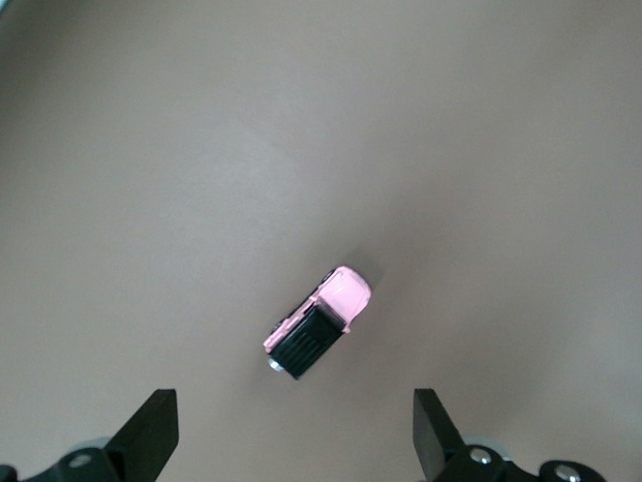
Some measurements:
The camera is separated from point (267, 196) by 43.9 cm.
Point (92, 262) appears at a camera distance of 43.0 cm.
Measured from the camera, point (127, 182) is 42.7 cm away.
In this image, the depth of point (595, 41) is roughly 45.1 cm.
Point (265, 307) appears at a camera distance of 45.0 cm.
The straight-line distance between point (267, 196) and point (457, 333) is 27.1 cm.
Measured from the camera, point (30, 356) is 43.3 cm away.
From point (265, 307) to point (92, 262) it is 19.2 cm.
